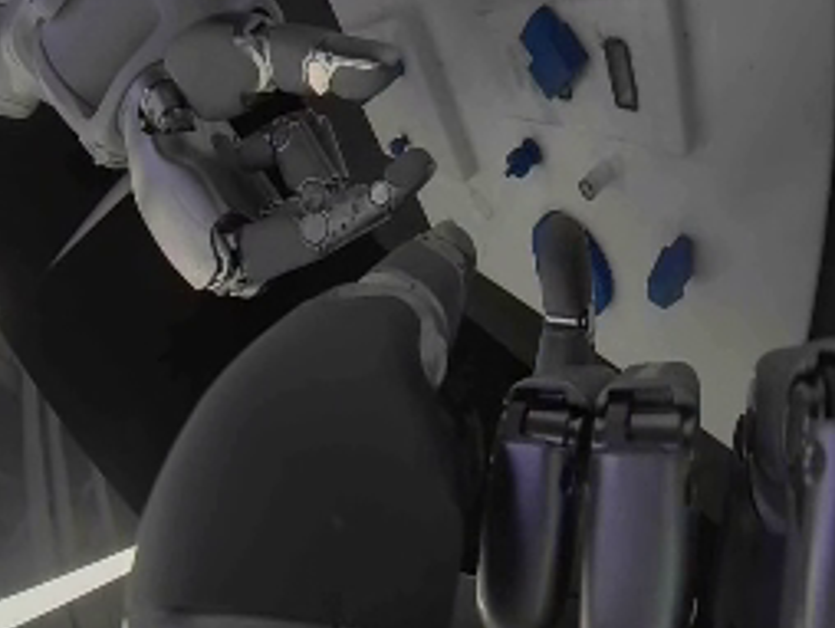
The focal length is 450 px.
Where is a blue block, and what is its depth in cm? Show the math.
Pixel: (557, 50)
Endpoints: (529, 19), (571, 82)
Size in pixels = √((571 - 529)² + (82 - 19)²) = 76 px
True size ≈ 2.7 cm
Distance = focal length × true size / size in pixels = 450 × 2.7 / 76 = 16.0 cm
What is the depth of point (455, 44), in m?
0.244
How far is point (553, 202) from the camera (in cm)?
25.8
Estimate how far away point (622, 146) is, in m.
0.186
